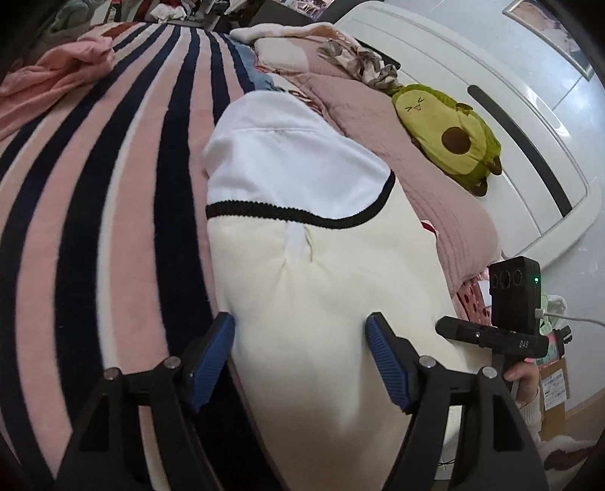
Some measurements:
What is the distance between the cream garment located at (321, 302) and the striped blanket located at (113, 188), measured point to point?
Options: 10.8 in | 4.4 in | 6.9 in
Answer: 6.9 in
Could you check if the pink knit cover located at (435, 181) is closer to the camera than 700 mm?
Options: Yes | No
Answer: Yes
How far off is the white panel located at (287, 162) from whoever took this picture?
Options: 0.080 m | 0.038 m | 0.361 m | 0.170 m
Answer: 0.170 m
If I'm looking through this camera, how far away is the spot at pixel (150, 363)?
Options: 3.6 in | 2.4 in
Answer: 3.6 in
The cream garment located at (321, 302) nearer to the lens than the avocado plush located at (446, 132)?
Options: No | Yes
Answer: Yes
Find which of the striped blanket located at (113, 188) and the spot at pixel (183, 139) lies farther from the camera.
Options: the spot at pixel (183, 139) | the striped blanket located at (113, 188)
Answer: the spot at pixel (183, 139)
